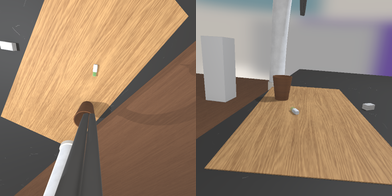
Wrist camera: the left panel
Query: In this picture, the block at column 8, row 46 is left of the gripper or right?
Result: From what I can see, left.
Query: how far r the fingers from the plug at column 94, row 70
(in centimeters)
Result: The fingertips are 25.9 centimeters from the plug at column 94, row 70.
Query: Estimate the distance from the camera to the cup at column 83, row 108. (in centimeters)
Result: Maybe 35.2 centimeters.
Query: Which direction, up or down in its own view, must the hand go to point right at the block at column 8, row 46?
Result: I'd say up.
Query: Find the left/right offset of the cup at column 83, row 108 relative to the tips of the gripper. (in centimeters)
Result: Around 3.7 centimeters to the left.
